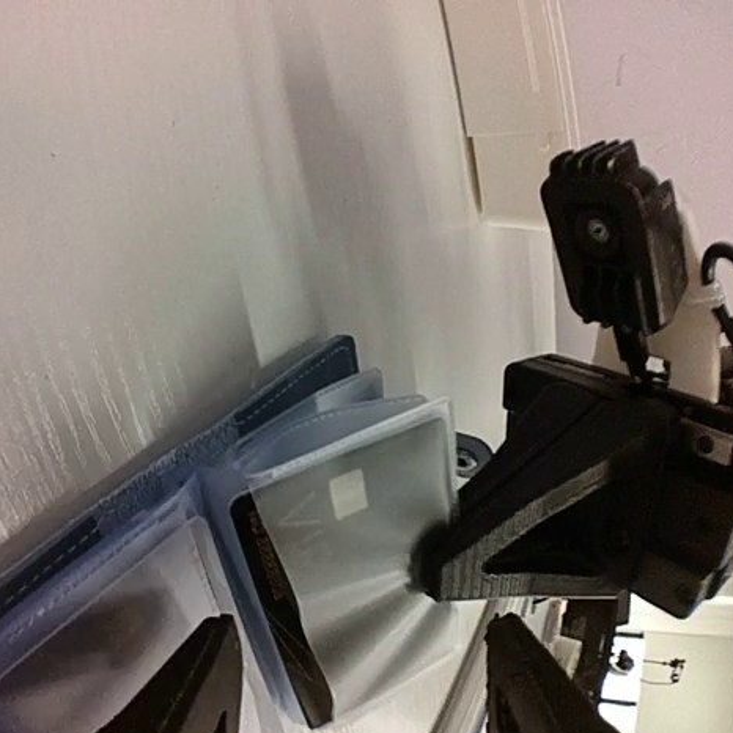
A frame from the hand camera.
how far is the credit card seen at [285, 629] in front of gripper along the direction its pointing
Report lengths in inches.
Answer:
0.5 in
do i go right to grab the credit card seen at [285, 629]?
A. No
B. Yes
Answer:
A. No
